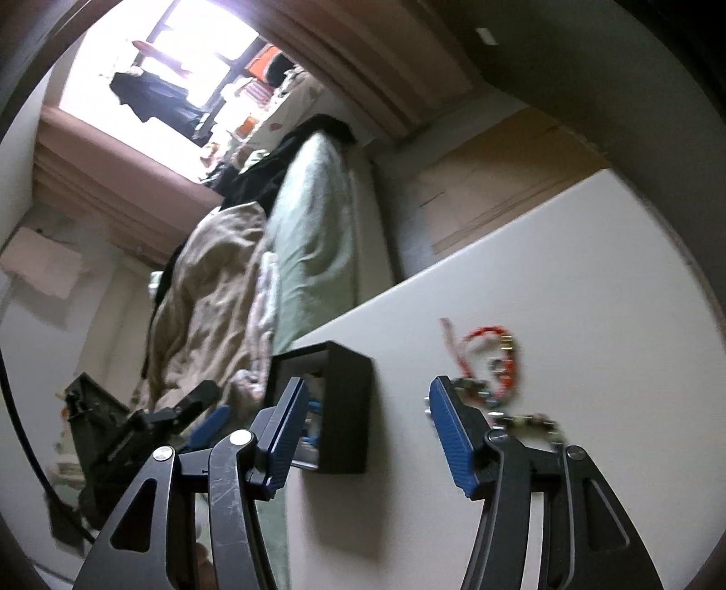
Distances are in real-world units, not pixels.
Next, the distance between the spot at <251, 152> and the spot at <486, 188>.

Approximately 1.304 m

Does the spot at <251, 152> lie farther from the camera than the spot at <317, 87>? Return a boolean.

True

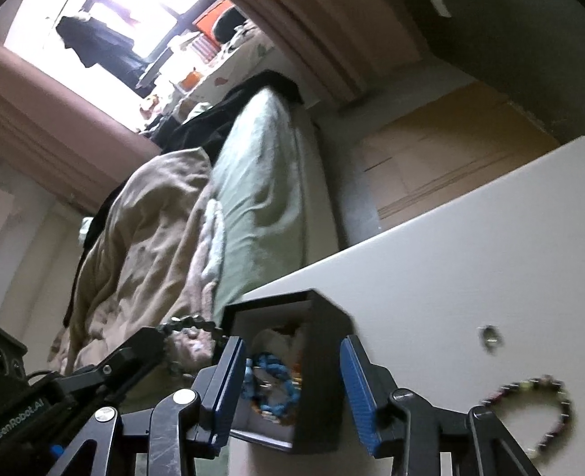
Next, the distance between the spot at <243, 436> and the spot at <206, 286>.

Approximately 0.266 m

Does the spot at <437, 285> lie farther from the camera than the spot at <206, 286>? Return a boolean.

False

